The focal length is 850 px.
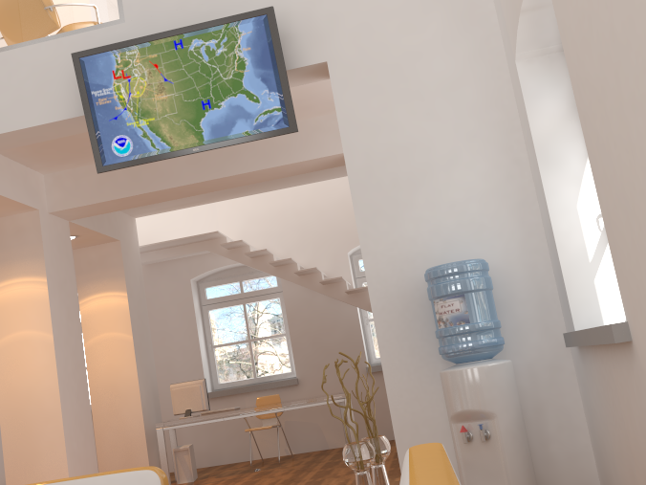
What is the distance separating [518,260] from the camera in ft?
17.3

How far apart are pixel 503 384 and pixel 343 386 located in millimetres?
1083

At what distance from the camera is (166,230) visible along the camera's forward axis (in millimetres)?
12265

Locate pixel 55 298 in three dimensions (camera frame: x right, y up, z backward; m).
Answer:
(-2.61, -0.55, -8.14)

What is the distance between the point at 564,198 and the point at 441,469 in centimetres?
288

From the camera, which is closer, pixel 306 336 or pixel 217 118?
pixel 217 118

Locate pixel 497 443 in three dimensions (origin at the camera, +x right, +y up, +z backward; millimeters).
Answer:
(949, -1096, -4720)

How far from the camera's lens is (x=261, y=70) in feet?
17.9

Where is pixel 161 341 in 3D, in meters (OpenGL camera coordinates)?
(-2.32, -1.41, -12.06)

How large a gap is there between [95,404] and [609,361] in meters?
7.36

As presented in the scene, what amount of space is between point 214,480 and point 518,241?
19.0ft

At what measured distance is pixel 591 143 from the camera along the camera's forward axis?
11.9 feet

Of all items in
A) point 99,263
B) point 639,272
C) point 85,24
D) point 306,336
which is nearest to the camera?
point 639,272

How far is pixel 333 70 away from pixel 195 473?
6338 millimetres

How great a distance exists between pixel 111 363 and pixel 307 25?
231 inches

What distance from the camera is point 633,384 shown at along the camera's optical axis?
371 cm

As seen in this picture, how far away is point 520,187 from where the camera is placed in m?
5.34

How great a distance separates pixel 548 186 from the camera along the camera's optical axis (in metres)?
5.01

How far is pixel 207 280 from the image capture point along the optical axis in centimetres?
1245

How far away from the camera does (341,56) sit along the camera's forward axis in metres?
5.59

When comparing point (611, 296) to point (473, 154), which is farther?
point (473, 154)

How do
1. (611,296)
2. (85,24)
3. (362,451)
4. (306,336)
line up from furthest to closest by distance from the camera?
(306,336) → (85,24) → (362,451) → (611,296)

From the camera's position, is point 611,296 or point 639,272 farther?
point 611,296
